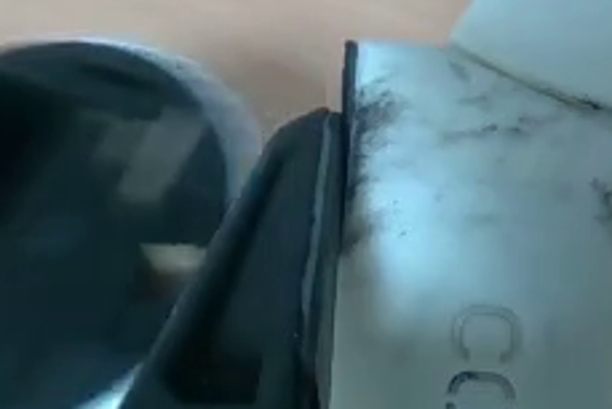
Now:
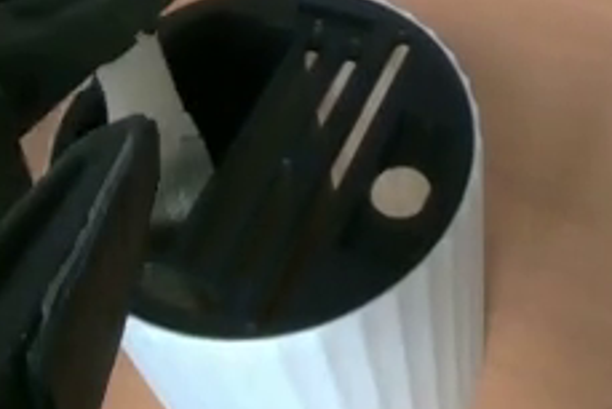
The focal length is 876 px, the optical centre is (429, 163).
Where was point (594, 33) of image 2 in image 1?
hidden
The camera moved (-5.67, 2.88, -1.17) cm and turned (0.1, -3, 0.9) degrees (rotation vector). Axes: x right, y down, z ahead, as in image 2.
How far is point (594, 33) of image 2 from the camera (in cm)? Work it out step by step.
Same point in image 1: hidden, so can't triangulate
Depth by eye ≈ 54.3 cm
